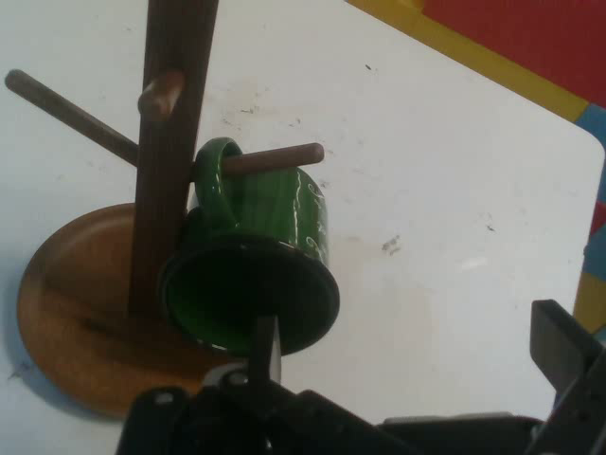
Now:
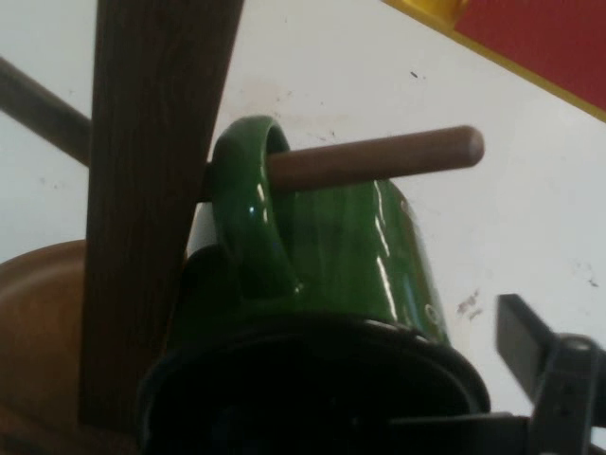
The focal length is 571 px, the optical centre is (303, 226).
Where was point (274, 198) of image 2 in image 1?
[224, 181]
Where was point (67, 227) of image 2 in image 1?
[109, 196]
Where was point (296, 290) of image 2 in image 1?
[236, 225]
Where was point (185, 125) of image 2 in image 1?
[181, 149]
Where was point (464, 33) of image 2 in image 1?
[429, 17]
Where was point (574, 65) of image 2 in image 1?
[523, 44]
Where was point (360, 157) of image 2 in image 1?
[267, 160]
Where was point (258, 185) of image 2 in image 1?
[216, 174]
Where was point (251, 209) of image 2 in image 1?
[213, 187]
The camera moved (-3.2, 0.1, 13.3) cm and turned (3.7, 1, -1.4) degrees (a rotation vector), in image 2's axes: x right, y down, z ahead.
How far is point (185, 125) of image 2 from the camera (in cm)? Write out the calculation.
In image 1: (181, 149)
Lens distortion: small
Without the rotation = (181, 149) rotated by (-3.7, -1, 1.4) degrees = (173, 183)
Parallax in y = 183 - 125 = 58 px
Pixels from centre = 183 - 226 = -43 px
Depth = (focal length * move down - pixels from centre * move ahead) / parallax = (571 * 0.1 - (-43) * 13.3) / 58 = (57.1 - (-571.9)) / 58 = 629 / 58 = 10.8 cm
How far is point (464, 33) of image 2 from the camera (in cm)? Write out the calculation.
In image 1: (429, 17)
Lens distortion: small
Without the rotation = (429, 17) rotated by (-3.7, -1, 1.4) degrees = (421, 62)
Parallax in x = 421 - 464 = -43 px
Pixels from centre = 421 - 303 = 118 px
Depth = (focal length * move right - pixels from centre * move ahead) / parallax = (571 * (-3.2) - 118 * 13.3) / (-43) = (-1827.2 - 1569.4) / (-43) = -3396.6 / (-43) = 79.0 cm
